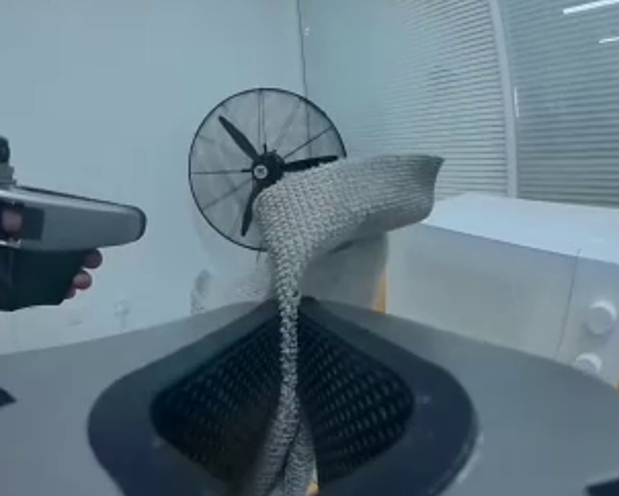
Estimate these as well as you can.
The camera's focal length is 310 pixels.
<question>What's the range from the camera to the cloth at (318,210)? Report lengths in cm.</question>
<answer>approximately 11.4 cm</answer>
<question>What is the depth value of the spot at (91,39)? Report lengths in cm.</question>
<answer>approximately 105.0 cm</answer>
<question>Between the spot at (464,164) and the spot at (214,339), what's closest to the camera?</question>
<answer>the spot at (214,339)</answer>
<question>Depth of the spot at (179,119) from the viewer? Report lengths in cm.</question>
<answer>approximately 142.5 cm</answer>
<question>Is it the case that the spot at (117,138) lies farther from the camera than the spot at (544,191)? (yes/no)</question>
<answer>yes</answer>
<question>what's the real distance the cloth at (318,210) to the spot at (214,339)
Report lengths in cm.</question>
<answer>approximately 5.6 cm</answer>
<question>What's the depth to the spot at (445,50)? Report lengths in cm.</question>
<answer>approximately 95.9 cm</answer>
